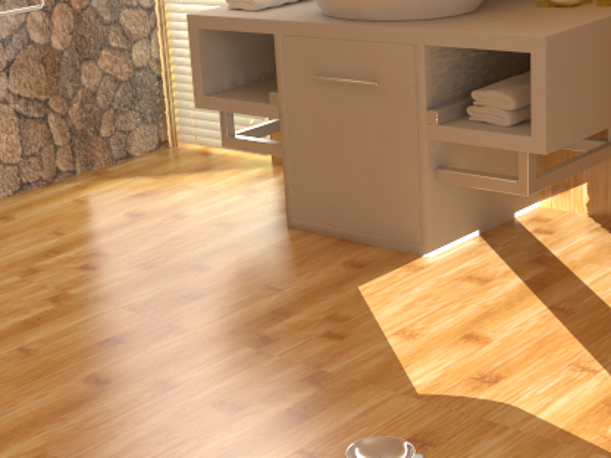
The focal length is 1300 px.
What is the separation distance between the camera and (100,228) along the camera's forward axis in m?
3.68

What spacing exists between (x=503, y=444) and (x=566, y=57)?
1.03 m

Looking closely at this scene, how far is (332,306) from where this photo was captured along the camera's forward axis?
299 centimetres

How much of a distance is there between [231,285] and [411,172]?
525 millimetres

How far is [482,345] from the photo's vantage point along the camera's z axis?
2727 mm

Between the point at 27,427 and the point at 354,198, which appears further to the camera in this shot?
the point at 354,198

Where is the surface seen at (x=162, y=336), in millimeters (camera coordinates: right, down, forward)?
(-318, 240, 2875)

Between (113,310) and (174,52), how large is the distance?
1.60 metres

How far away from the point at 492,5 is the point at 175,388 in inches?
54.3

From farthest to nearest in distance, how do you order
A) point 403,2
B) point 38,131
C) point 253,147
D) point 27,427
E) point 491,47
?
1. point 38,131
2. point 253,147
3. point 403,2
4. point 491,47
5. point 27,427

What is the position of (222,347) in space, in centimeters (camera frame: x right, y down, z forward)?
(-18, 26, 280)

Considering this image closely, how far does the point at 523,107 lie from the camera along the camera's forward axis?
10.2ft

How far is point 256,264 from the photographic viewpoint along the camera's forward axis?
3.30 metres

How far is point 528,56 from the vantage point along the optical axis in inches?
136

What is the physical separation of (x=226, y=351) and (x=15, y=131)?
5.08 ft

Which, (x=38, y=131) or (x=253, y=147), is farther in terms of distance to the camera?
(x=38, y=131)

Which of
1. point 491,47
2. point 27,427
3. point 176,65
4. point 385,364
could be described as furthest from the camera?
point 176,65

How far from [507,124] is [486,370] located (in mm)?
711

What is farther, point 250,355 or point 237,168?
point 237,168

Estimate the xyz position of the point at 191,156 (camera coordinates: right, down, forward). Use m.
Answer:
(-0.39, -0.25, 4.40)

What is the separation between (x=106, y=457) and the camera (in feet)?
7.67

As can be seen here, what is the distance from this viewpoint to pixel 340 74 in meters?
3.30

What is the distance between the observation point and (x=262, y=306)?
3.02 meters
